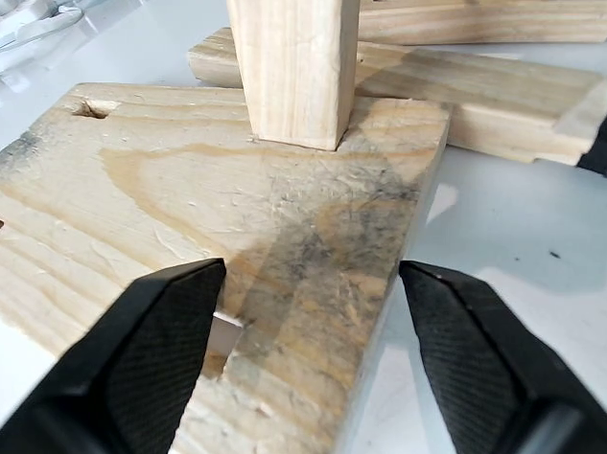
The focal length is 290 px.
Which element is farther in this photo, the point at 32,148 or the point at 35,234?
the point at 32,148

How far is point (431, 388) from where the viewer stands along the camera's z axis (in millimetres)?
78

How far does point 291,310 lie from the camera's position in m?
0.087

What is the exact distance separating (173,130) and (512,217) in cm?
16.0

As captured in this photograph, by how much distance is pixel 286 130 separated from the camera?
123mm

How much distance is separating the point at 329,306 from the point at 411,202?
4.6 cm

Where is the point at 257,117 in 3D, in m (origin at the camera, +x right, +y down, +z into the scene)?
(-0.019, -0.046, 0.126)

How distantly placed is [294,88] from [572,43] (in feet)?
0.533

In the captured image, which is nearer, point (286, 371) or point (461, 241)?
point (286, 371)

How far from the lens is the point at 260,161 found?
12.4cm

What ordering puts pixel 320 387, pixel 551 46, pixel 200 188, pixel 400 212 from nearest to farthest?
pixel 320 387, pixel 400 212, pixel 200 188, pixel 551 46

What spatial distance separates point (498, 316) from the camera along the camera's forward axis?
5.9cm

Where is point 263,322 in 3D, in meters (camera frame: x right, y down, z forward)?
(-0.012, 0.029, 0.087)

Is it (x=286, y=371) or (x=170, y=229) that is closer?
(x=286, y=371)

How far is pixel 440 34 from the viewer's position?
0.587 ft

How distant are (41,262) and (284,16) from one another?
0.132 meters

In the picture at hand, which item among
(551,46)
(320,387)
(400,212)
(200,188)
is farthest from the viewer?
(551,46)

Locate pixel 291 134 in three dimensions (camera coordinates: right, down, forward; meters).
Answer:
(-0.005, -0.038, 0.123)

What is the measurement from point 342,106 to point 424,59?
0.053 m

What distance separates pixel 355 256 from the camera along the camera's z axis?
0.302 feet

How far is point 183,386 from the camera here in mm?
72

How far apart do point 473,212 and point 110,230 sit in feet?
0.493

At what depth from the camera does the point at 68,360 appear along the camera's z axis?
0.172 feet
